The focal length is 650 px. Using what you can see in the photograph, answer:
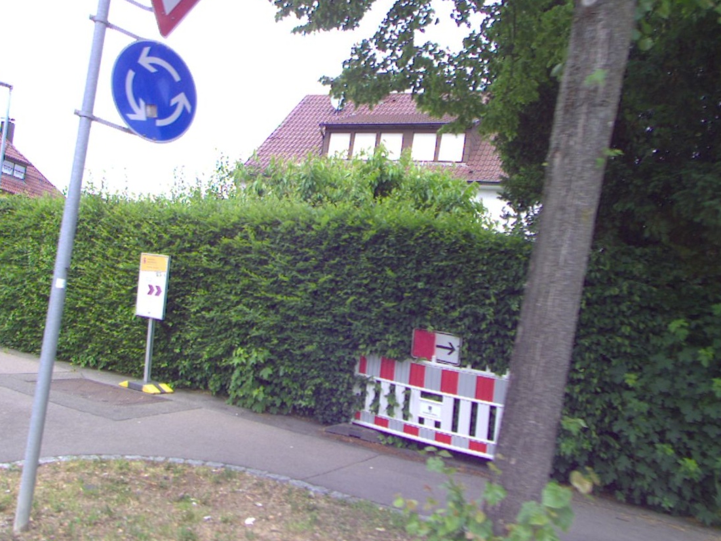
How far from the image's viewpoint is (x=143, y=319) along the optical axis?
9119 mm

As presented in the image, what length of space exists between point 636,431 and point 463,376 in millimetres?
1740

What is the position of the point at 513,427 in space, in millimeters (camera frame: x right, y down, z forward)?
(742, 740, 3197)

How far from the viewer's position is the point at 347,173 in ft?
42.6

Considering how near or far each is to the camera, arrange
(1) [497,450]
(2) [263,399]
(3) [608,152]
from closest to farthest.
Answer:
(3) [608,152] → (1) [497,450] → (2) [263,399]

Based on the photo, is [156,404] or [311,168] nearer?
[156,404]

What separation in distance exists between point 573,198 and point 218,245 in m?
6.28

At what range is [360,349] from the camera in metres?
7.72

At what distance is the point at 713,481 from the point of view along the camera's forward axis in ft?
20.6

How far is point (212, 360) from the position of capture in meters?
8.70

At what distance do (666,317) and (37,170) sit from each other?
48334mm

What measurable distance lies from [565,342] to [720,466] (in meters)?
3.78

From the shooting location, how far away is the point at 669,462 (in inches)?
237

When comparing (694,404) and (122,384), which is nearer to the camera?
(694,404)

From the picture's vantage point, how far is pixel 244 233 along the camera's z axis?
28.0 ft

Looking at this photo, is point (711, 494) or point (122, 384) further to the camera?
point (122, 384)

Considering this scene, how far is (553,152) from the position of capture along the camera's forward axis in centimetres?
340

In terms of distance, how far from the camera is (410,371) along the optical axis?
24.3ft

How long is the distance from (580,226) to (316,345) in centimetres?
492

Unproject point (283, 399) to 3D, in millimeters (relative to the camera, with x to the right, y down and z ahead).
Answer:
(-1020, 1624, 8321)

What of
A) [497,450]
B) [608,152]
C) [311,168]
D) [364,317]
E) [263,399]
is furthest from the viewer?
[311,168]

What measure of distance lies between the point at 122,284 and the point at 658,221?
698 cm

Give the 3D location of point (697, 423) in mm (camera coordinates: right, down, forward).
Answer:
(3058, 1361, 6115)
